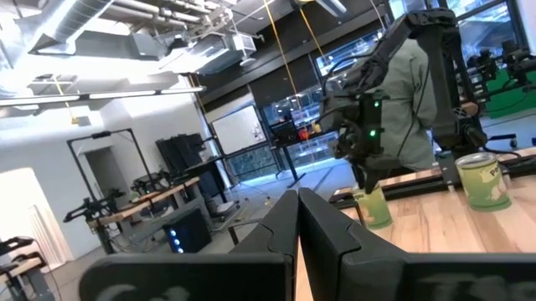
**Question:** Report the longest visible dimension of the green-labelled can near (479, 170). (Unit: mm)
**Answer:** 115 mm.

**Question:** The green-labelled can near (479, 170) — depth in mm?
**Answer:** 510 mm.

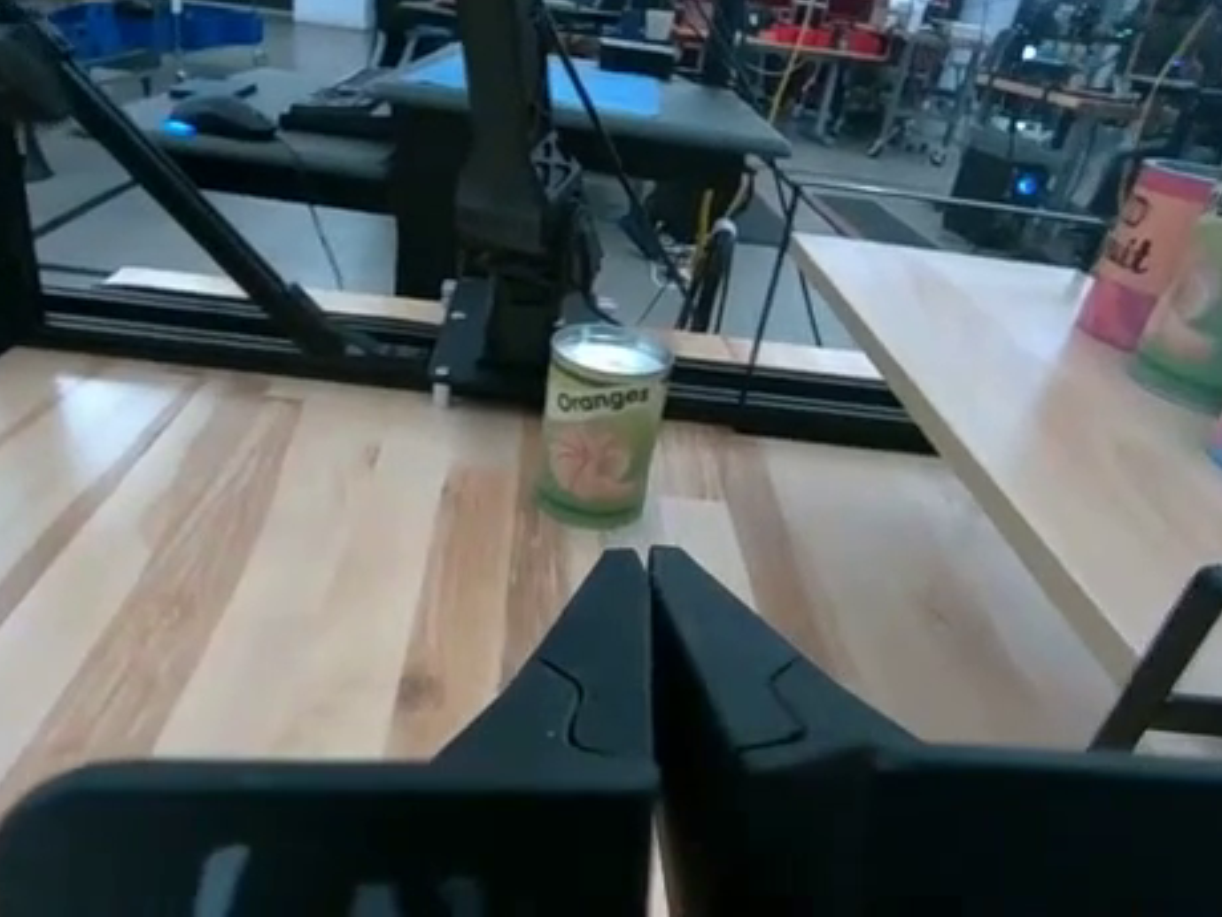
**Question:** Report the longest visible dimension of the green can near (609, 360). (Unit: mm)
**Answer:** 112 mm.

**Question:** The green can near (609, 360) — depth in mm?
**Answer:** 463 mm.

